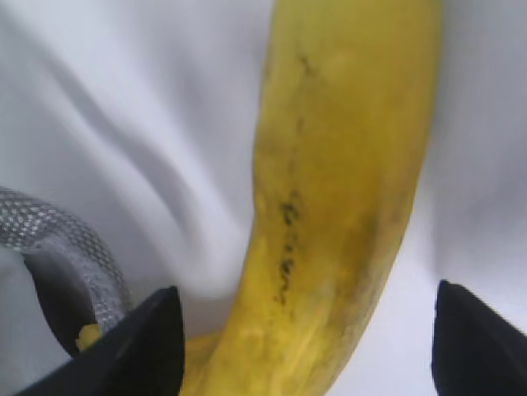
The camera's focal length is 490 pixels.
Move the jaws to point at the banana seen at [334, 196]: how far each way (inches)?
0.2 inches to the right / 1.3 inches up
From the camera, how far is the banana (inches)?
approximately 4.1 inches
